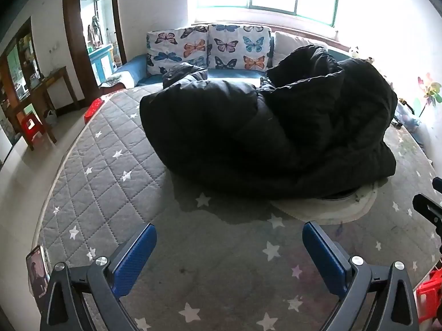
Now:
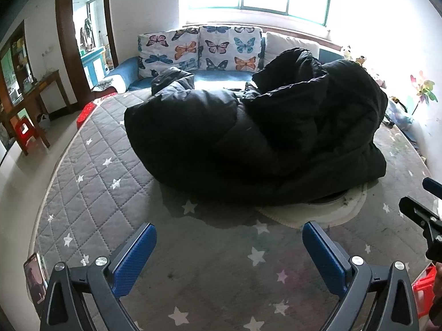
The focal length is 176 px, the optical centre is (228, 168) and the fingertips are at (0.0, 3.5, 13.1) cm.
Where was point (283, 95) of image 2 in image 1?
[302, 89]
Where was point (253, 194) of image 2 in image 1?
[270, 187]
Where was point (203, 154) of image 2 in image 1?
[221, 144]
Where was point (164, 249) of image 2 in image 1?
[175, 243]
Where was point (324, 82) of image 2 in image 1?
[340, 77]
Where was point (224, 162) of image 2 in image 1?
[242, 153]
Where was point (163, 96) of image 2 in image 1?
[182, 84]
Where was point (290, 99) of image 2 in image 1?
[309, 92]
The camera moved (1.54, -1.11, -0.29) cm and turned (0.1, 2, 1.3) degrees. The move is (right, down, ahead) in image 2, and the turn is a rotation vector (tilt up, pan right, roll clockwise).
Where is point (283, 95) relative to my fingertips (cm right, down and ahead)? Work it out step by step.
Same point in image 1: (302, 89)
Lens distortion: too large to triangulate
Depth ≈ 19.1 cm
Right of the camera ≈ 6.6 cm
Down from the camera ≈ -8.8 cm
From the fingertips = (right, down, depth) − fingertips = (6.6, -8.8, 19.1) − (0.0, 3.5, 13.1) = (6.6, -12.3, 6.0) cm
If I closed now, would that point be between the fingertips? no
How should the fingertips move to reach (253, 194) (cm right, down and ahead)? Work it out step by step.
Same point in image 1: (270, 187)
Lens distortion: small
Without the rotation = (270, 187) rotated by (-0.1, -2, -1.3) degrees = (264, 186)
Parallax in x = 264 − 253 = 11 px
Pixels from centre = 264 − 228 = 36 px
Depth = (focal length × move right − pixels from centre × move ahead) ÷ parallax = (176 × 1.54 − 36 × (-0.29)) ÷ 11 = (271.04 − (-10.44)) ÷ 11 = 281.48 ÷ 11 = 25.6 cm
Right of the camera = (x − centre x) × depth ÷ focal length = (253 − 228) × 25.6 ÷ 176 = 3.6 cm
Down from the camera = (y − centre y) × depth ÷ focal length = (194 − 168) × 25.6 ÷ 176 = 3.8 cm
From the fingertips = (right, down, depth) − fingertips = (3.6, 3.8, 25.6) − (0.0, 3.5, 13.1) = (3.6, 0.3, 12.5) cm
If I closed now, would that point be between the fingertips? no
